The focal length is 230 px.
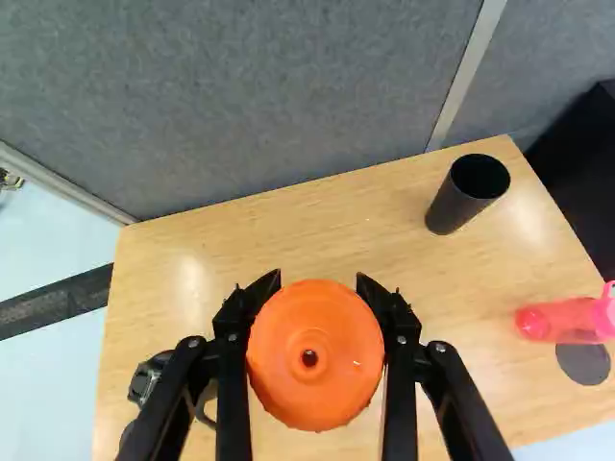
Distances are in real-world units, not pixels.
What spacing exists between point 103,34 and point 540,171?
3.505 feet

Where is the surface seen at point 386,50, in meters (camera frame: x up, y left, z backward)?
(0.319, -0.120, -0.381)

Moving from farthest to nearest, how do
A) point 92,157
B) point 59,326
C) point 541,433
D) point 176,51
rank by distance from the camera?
1. point 59,326
2. point 92,157
3. point 541,433
4. point 176,51

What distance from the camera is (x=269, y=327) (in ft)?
0.39

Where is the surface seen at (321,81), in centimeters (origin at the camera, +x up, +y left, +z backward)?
(28.4, -1.0, -40.8)

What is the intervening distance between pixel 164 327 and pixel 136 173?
13.84 inches

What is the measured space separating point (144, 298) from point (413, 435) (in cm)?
65.2

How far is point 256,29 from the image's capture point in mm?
322

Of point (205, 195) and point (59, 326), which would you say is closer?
point (205, 195)

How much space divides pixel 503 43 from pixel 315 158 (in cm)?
41.2

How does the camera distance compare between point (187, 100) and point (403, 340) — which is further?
point (187, 100)

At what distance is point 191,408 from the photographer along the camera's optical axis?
0.11 m

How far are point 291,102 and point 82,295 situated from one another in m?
1.81

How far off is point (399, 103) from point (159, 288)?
0.69 meters

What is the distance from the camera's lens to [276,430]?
41.8cm

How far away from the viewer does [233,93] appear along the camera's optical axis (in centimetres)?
39.9

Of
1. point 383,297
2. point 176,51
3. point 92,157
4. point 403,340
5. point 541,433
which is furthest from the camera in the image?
point 92,157

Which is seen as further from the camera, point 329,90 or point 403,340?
point 329,90

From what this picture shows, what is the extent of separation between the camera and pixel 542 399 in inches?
15.08

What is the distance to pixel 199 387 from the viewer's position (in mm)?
115

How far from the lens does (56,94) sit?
33.8 cm

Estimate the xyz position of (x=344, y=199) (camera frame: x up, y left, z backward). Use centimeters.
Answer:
(10.4, -7.3, -58.0)

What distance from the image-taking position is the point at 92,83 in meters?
0.34
